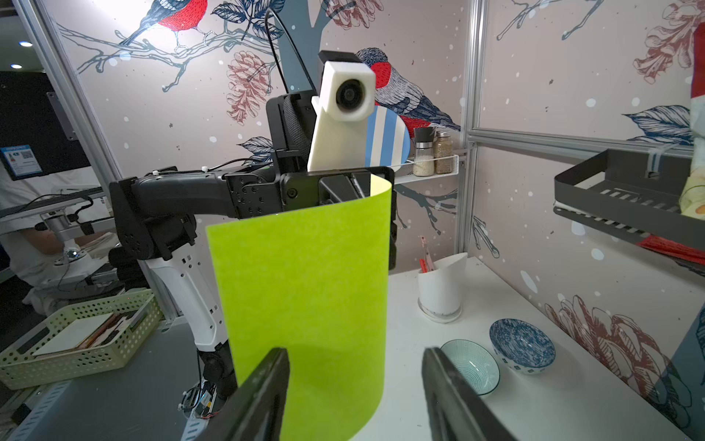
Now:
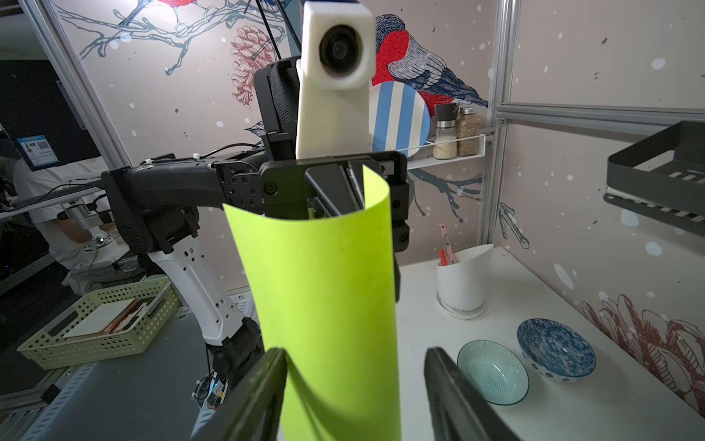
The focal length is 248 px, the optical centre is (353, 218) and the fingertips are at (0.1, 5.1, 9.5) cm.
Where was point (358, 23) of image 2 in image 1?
[364, 78]
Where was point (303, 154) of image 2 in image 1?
[314, 168]
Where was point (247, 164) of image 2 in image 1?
[256, 176]
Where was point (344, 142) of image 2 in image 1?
[348, 159]
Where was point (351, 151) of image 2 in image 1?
[352, 166]
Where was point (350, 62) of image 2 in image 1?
[356, 102]
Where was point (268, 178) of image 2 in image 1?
[290, 185]
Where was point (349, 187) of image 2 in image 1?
[354, 192]
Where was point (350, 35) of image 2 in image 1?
[357, 85]
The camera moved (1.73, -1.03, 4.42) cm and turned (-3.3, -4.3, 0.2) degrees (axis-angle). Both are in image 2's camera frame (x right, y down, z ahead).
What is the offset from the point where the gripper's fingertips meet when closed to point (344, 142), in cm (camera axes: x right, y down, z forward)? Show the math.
In image 1: (348, 159)
Lens distortion: small
Corrected for the turn = (348, 159) rotated by (3.3, 4.3, -0.2) degrees = (366, 144)
Disparity in x = 366 - 344 = 22 px
Pixels from centre = 366 - 353 = 13 px
Depth = (focal length * move right - pixels from centre * move ahead) / disparity = (248 * 1.73 - 13 * 4.42) / 22 = (429.04 - 57.46) / 22 = 371.58 / 22 = 16.9 cm
Right of the camera ≈ -0.6 cm
Down from the camera ≈ -4.8 cm
From the fingertips = (right, down, depth) - fingertips = (-0.6, -4.8, 16.9) - (0.1, 5.1, 9.5) = (-0.7, -9.9, 7.4) cm
Would the fingertips close on that exact spot? no
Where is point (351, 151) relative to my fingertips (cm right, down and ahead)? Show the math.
In image 1: (352, 166)
Lens distortion: small
Corrected for the turn = (352, 166) rotated by (3.3, 4.3, -0.2) degrees = (371, 151)
Disparity in x = 371 - 351 = 20 px
Pixels from centre = 371 - 353 = 18 px
Depth = (focal length * move right - pixels from centre * move ahead) / disparity = (248 * 1.73 - 18 * 4.42) / 20 = (429.04 - 79.56) / 20 = 349.48 / 20 = 17.5 cm
Right of the camera ≈ -0.2 cm
Down from the camera ≈ -4.4 cm
From the fingertips = (right, down, depth) - fingertips = (-0.2, -4.4, 17.5) - (0.1, 5.1, 9.5) = (-0.3, -9.5, 8.0) cm
Would the fingertips close on that exact spot? no
